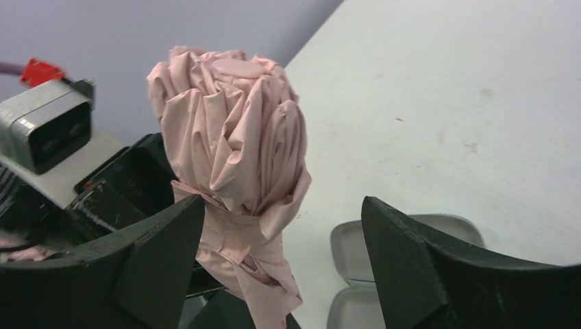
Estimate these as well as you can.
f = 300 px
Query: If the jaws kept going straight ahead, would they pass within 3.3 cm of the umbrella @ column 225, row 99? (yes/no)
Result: No
